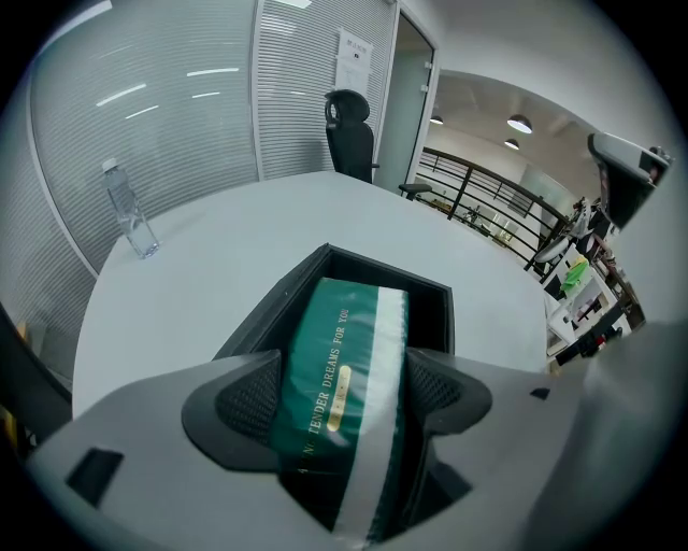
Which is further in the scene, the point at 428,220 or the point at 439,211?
the point at 439,211

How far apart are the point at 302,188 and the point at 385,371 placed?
598 mm

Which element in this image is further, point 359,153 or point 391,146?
point 391,146

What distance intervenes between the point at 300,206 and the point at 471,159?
3.102m

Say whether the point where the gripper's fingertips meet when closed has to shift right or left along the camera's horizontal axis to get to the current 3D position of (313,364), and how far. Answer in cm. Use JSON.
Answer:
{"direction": "left", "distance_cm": 2.4}

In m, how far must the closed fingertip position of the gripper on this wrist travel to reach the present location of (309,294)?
0.054

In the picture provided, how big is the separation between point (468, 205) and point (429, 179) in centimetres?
68.3

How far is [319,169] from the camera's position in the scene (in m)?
1.044

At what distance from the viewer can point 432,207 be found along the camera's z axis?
7.793ft

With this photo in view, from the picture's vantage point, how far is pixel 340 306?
0.401 ft

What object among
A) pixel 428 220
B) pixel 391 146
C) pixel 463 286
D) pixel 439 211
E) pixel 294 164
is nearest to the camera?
pixel 463 286

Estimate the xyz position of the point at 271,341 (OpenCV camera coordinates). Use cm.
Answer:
(-4.4, 4.2, 9.3)

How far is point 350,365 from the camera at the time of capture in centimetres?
8.3

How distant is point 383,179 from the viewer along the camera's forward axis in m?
2.089

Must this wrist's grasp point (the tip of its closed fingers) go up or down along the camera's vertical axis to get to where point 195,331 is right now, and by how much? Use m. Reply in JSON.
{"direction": "down", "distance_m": 0.021}

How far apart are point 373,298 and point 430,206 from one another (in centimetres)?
296.1

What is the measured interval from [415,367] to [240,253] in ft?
1.013

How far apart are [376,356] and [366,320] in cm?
2.4

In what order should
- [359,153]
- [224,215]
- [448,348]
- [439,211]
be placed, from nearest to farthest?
[448,348] < [224,215] < [359,153] < [439,211]

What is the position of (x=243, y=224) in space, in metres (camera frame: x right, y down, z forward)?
(-0.229, -0.117, 0.337)

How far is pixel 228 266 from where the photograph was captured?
24.4 centimetres

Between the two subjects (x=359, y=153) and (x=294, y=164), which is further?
(x=294, y=164)

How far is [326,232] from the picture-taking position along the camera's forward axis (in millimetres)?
334

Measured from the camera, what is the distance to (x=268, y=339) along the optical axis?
0.090 m

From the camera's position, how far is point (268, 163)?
2.560ft

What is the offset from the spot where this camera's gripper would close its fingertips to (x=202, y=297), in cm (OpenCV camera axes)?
(-21.4, -1.9, 8.6)

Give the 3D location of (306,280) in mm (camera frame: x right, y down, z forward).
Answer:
(-27, 4, 122)
